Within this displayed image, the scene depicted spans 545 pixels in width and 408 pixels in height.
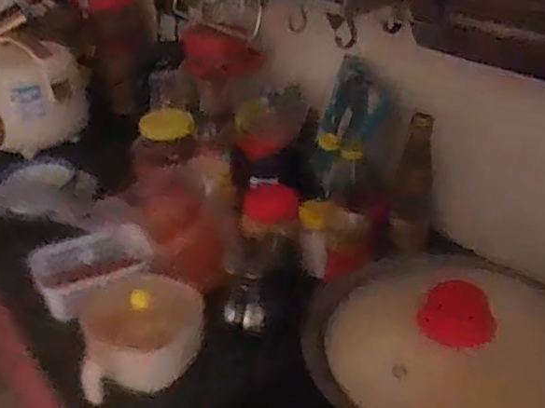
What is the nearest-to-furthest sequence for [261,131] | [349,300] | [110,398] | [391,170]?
[349,300] → [110,398] → [391,170] → [261,131]

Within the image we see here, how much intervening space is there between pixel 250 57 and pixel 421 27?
0.411m

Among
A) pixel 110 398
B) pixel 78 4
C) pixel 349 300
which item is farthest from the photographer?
pixel 78 4

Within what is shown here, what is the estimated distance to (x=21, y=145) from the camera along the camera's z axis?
1.285m

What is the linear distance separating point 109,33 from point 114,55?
55 millimetres

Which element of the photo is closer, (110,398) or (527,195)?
(110,398)

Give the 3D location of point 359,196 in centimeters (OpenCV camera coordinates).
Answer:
(13.6, -1.2, 96.8)

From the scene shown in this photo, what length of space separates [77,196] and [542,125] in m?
0.810

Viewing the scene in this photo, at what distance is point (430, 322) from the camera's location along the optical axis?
0.586m

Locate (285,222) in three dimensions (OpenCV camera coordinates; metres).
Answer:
(0.020, 0.029, 0.977)

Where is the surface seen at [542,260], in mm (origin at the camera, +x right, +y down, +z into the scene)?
(438, 92, 1011)

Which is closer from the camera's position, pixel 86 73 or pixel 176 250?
pixel 176 250

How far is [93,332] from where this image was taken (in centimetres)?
76.4

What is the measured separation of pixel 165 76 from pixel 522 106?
0.588 m

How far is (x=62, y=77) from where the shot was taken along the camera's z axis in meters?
1.327

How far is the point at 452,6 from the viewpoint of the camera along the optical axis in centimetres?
83.6

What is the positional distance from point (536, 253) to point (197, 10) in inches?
32.19

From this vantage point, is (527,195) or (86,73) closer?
(527,195)

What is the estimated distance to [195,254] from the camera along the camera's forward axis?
3.090 ft

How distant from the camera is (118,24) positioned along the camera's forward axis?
1.502 metres

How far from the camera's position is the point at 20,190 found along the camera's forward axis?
1118mm

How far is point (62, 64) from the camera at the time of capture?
1.333m

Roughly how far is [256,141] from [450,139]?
0.326m
